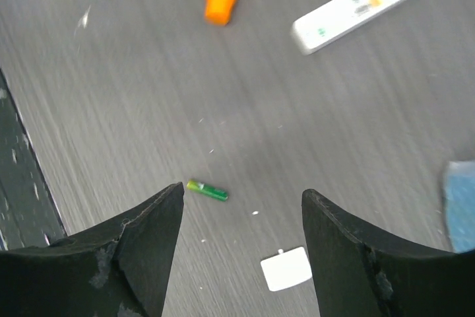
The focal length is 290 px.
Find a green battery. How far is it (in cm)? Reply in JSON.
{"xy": [207, 191], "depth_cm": 29.9}
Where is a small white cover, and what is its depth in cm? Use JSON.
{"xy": [286, 269], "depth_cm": 30.2}
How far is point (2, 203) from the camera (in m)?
0.29
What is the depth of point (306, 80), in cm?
31.4
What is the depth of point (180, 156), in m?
0.30
